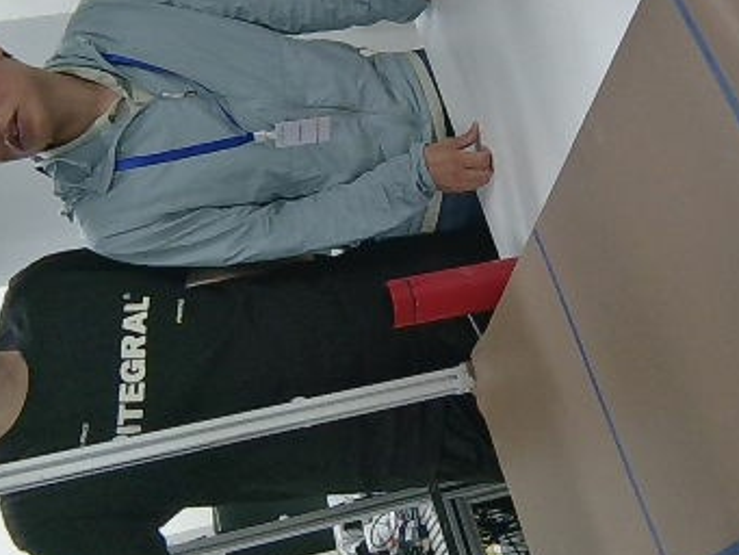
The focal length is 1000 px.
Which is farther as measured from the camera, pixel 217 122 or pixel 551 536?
pixel 217 122

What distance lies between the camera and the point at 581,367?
3.460 feet

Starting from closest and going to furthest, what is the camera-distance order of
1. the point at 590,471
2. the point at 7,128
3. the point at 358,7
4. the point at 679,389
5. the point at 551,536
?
the point at 679,389
the point at 590,471
the point at 551,536
the point at 7,128
the point at 358,7

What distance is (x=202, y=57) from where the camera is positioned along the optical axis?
60.42 inches

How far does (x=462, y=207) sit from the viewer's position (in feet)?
5.38

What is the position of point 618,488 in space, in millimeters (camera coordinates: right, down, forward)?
(255, 217, 1020)

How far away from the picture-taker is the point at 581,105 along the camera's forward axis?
116.7 cm

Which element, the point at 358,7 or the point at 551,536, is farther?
the point at 358,7

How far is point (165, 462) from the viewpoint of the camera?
1.44 meters

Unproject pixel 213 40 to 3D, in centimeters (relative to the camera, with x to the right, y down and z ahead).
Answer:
(-24.0, -36.5, 154.9)

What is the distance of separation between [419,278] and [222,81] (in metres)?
0.46

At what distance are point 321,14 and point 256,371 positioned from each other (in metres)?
0.59

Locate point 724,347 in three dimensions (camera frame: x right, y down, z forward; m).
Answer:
(0.277, 0.055, 0.771)

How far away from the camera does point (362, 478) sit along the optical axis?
1.55 meters

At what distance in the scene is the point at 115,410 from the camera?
1.42 m

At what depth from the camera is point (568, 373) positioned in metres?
1.09

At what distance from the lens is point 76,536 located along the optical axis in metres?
1.39

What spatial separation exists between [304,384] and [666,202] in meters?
0.78

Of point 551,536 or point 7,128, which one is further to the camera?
point 7,128

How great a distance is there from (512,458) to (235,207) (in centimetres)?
55.6

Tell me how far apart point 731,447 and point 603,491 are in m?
0.28

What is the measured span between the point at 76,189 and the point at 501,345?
66.3cm

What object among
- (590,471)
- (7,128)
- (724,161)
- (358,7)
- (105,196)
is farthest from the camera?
(358,7)
